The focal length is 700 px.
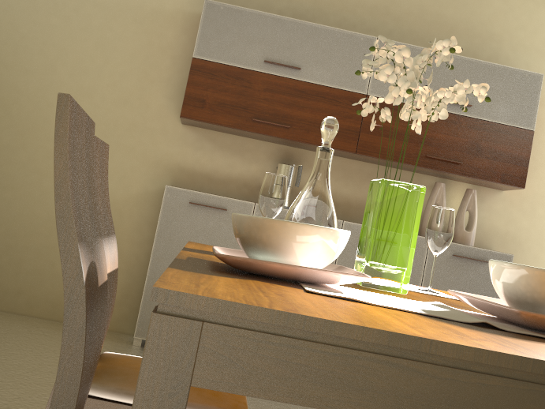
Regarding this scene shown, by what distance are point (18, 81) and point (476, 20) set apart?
323 cm

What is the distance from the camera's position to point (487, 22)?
16.3ft

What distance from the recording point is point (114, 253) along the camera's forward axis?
73.3 inches

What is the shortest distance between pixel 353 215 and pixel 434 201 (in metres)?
0.56

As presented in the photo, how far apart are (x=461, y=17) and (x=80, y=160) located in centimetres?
433

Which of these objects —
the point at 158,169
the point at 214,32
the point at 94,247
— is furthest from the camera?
the point at 158,169

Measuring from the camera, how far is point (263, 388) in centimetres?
81

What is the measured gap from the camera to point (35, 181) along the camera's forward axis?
468 centimetres

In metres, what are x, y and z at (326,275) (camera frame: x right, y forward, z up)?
(0.09, 1.23, -0.12)

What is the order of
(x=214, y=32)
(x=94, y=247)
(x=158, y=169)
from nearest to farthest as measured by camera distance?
(x=94, y=247) < (x=214, y=32) < (x=158, y=169)

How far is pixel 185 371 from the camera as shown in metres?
0.80

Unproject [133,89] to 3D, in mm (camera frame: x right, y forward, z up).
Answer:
(-947, 4741, 783)

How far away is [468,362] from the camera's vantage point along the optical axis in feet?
2.74

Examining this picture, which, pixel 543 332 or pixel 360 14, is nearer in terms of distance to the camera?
pixel 543 332

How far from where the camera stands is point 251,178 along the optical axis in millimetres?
4806

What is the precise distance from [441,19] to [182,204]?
2278 mm

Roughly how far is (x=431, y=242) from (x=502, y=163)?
117 inches

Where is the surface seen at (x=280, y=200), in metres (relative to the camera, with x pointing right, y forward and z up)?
(0.02, 1.91, 0.01)

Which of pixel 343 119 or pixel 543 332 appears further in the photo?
pixel 343 119

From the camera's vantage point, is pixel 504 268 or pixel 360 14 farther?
pixel 360 14

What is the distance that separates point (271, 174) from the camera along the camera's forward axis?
192cm

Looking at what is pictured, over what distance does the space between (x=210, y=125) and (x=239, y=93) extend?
290 mm

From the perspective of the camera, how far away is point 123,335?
4.67m
